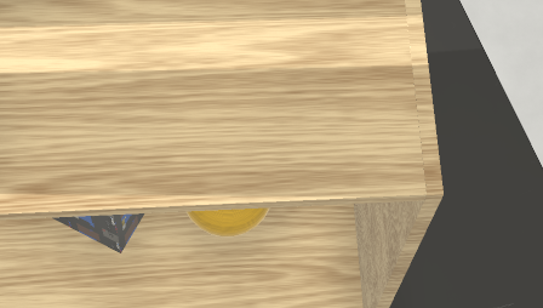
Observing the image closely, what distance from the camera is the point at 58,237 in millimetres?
1052

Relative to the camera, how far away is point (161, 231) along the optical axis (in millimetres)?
1058

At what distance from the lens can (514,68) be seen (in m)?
2.172

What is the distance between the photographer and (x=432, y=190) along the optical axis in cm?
74.4

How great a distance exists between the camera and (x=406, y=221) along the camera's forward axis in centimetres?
81.6

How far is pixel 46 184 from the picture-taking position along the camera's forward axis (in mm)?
735

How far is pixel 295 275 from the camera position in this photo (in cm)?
104.8

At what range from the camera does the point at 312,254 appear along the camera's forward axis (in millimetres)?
1056
